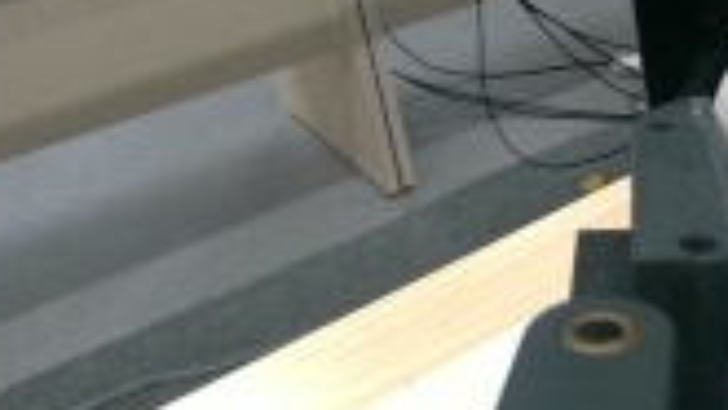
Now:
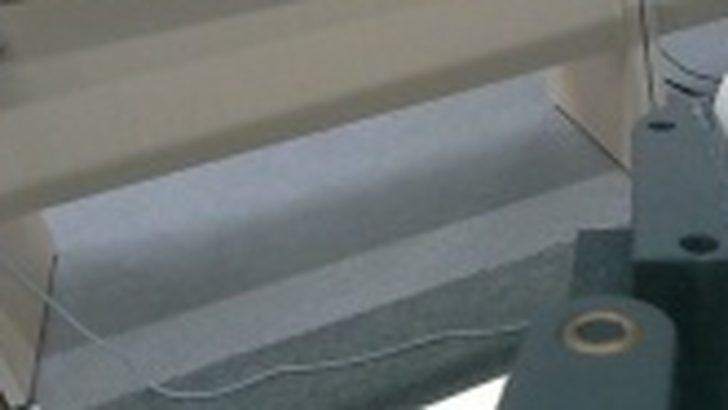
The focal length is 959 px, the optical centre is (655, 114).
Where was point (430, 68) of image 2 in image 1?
[118, 85]
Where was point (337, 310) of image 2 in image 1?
[30, 366]
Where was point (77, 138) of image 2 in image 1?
out of view
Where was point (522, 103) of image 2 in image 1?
[254, 113]
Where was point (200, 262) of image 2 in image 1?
out of view
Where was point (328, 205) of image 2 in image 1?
[23, 245]
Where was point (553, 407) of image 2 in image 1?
on the gripper
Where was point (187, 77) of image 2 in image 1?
out of view
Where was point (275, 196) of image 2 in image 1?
out of view
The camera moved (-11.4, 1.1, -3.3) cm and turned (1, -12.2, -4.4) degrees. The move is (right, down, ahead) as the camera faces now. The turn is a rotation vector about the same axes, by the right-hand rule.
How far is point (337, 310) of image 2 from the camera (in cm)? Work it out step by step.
Match in image 1: (30, 366)
Lens distortion: too large to triangulate
Estimated depth: about 172.9 cm
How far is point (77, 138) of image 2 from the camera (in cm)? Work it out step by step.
Match in image 1: out of view, so can't triangulate
Estimated depth: about 144.1 cm
